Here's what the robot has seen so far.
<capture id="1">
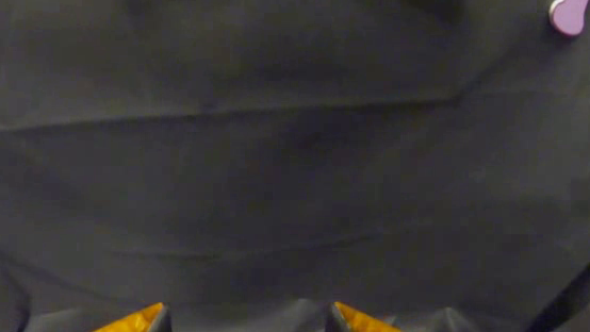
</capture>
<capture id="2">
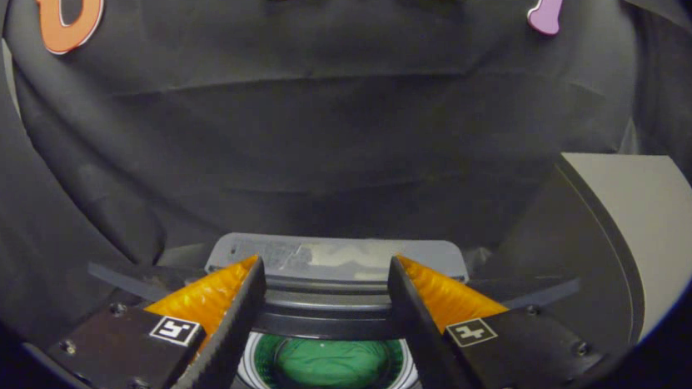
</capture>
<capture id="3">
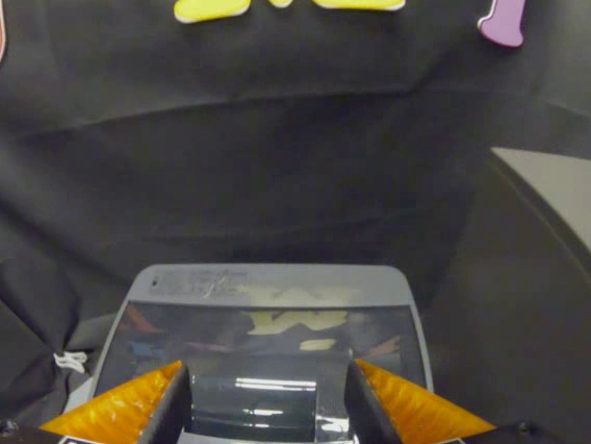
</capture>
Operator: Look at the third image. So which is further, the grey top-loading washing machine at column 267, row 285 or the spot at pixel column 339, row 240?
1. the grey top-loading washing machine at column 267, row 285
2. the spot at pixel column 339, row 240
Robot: 2. the spot at pixel column 339, row 240
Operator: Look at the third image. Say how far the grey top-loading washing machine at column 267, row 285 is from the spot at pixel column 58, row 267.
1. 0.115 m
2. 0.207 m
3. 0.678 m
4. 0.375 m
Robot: 3. 0.678 m
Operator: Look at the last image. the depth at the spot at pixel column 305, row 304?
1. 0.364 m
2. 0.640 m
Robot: 1. 0.364 m
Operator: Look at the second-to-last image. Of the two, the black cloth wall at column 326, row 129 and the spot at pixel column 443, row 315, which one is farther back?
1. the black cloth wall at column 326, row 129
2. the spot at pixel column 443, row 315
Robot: 1. the black cloth wall at column 326, row 129
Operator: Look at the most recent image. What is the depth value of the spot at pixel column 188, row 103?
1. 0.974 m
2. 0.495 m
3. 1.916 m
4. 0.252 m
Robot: 2. 0.495 m
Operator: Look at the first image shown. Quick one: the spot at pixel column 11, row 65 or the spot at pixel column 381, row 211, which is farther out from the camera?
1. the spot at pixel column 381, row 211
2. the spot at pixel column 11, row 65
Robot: 1. the spot at pixel column 381, row 211
